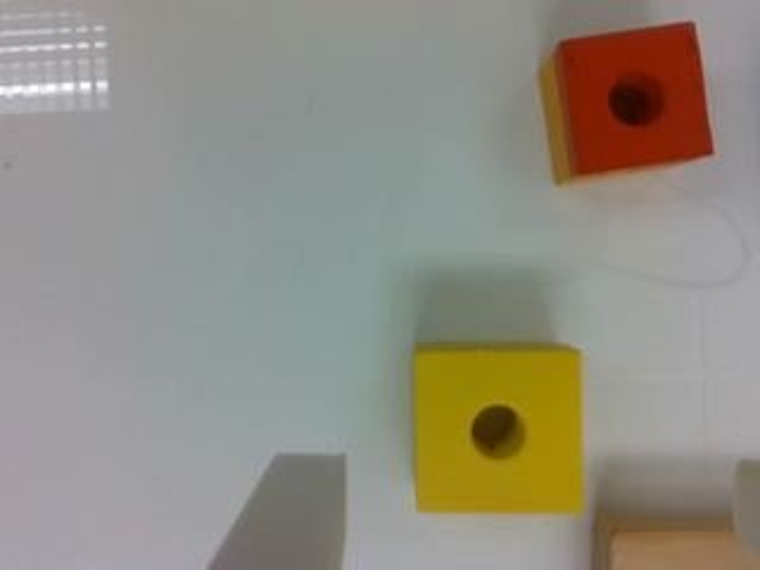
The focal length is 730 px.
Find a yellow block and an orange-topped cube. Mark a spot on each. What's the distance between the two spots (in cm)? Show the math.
Yellow block: at (497, 407), depth ~ 23.3 cm
Orange-topped cube: at (623, 91), depth ~ 22.7 cm
Offset across the image ~ 10.6 cm
Depth offset = 23.3 - 22.7 = 0.6 cm
Total distance = sqrt(offset across the image**2 + depth offset**2) = sqrt(10.6**2 + 0.6**2) = 10.6 cm
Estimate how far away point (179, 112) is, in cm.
24.4
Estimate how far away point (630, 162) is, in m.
0.22
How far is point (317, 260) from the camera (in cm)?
24.6
